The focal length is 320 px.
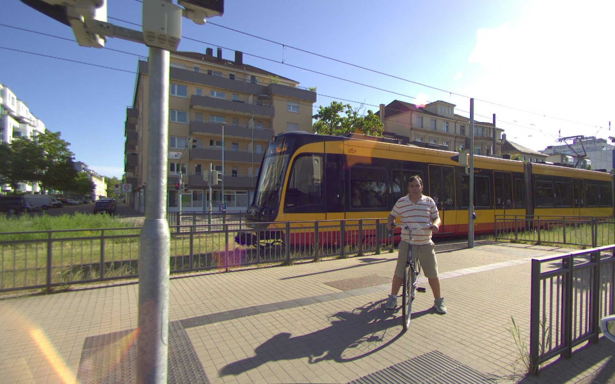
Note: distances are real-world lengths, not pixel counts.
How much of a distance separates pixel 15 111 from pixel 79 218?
9090cm

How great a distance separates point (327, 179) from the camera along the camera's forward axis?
29.5 ft

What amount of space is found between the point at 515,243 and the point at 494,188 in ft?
15.1

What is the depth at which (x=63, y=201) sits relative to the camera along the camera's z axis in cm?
7197

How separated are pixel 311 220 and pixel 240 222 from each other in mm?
1891

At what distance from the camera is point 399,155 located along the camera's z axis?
33.8 ft

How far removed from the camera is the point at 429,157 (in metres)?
11.1

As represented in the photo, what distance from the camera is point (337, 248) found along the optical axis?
28.8 feet

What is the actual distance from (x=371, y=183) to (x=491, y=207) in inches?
264

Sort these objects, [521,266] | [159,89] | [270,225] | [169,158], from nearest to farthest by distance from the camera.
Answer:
[159,89], [521,266], [270,225], [169,158]

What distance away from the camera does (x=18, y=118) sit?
7865cm

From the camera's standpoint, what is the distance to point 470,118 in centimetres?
986

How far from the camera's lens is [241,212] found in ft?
25.5

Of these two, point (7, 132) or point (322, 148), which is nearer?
point (322, 148)

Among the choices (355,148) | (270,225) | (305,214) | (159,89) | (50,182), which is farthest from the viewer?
(50,182)

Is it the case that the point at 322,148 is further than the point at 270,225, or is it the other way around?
the point at 322,148

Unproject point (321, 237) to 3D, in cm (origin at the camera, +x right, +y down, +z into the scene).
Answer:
(30, 111, 836)

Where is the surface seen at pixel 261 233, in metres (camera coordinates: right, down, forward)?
(-1.20, 0.94, 7.86)

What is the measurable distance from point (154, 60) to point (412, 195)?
3.31 m

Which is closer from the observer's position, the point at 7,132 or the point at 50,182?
the point at 50,182

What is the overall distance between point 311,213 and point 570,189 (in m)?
17.3

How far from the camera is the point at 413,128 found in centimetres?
5380

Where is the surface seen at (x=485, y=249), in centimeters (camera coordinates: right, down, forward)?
(468, 142, 840)
